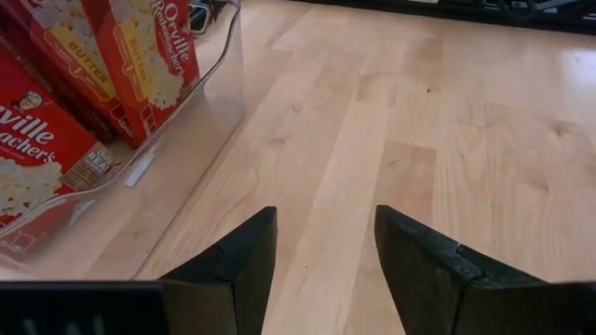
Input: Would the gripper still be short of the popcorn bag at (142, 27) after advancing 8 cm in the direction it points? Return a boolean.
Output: True
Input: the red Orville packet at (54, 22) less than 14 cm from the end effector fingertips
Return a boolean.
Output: False
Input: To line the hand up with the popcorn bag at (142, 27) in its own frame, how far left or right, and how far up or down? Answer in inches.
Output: left: 5.2 and up: 3.2
